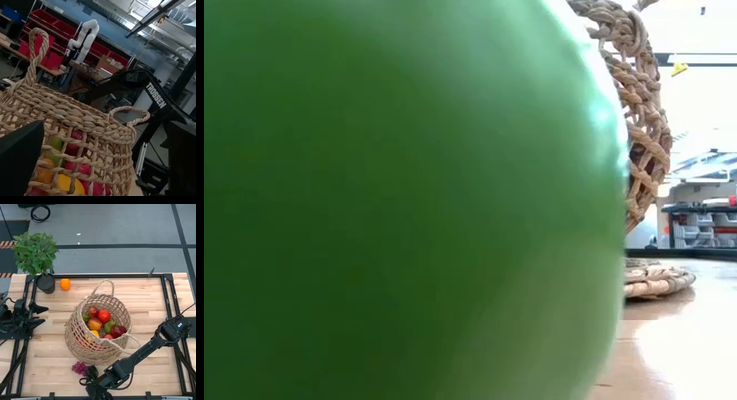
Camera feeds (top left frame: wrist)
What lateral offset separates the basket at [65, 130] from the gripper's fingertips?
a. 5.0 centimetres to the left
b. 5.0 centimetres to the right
a
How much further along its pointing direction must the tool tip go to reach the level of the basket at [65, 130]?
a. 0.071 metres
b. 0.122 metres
b
